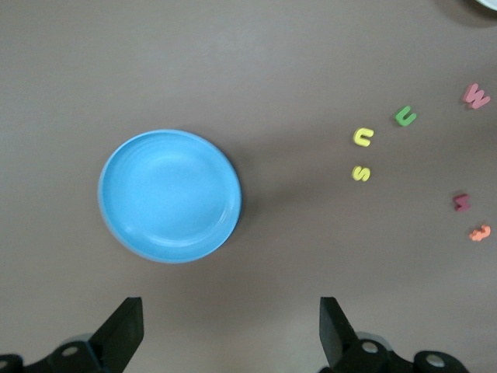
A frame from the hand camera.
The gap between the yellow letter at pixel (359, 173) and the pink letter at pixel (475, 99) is 0.159 m.
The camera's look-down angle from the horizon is 74°.
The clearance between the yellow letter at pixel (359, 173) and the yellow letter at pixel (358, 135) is 0.031 m.
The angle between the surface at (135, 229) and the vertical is 67°.
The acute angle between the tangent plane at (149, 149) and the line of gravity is 73°.
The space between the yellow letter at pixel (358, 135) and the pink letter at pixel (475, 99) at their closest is 0.133 m.
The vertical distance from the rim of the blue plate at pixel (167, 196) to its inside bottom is 0.020 m.
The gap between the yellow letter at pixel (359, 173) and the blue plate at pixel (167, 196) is 0.167 m.
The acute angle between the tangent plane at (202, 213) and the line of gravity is 87°.
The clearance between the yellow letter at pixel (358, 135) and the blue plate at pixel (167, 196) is 0.174 m.
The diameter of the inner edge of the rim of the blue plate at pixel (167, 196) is 0.188 m.
